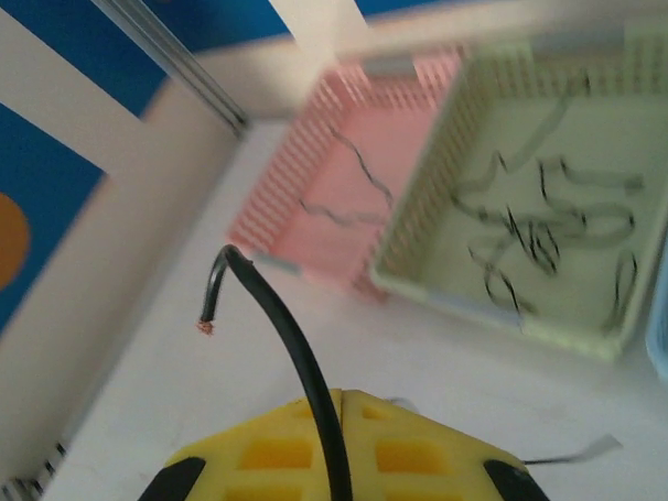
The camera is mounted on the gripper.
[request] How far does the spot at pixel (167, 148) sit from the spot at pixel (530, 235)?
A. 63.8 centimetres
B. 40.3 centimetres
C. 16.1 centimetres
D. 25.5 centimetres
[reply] A. 63.8 centimetres
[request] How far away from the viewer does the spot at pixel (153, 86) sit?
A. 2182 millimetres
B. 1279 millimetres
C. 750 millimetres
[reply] C. 750 millimetres
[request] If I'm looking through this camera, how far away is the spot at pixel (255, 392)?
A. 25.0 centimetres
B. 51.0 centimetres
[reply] B. 51.0 centimetres
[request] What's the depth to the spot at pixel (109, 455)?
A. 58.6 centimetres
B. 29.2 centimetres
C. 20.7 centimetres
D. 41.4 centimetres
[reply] A. 58.6 centimetres
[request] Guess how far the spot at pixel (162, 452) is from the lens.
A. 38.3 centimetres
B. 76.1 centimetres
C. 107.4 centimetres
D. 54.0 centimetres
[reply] D. 54.0 centimetres
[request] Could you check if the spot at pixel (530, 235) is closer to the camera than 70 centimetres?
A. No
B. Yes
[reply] B. Yes
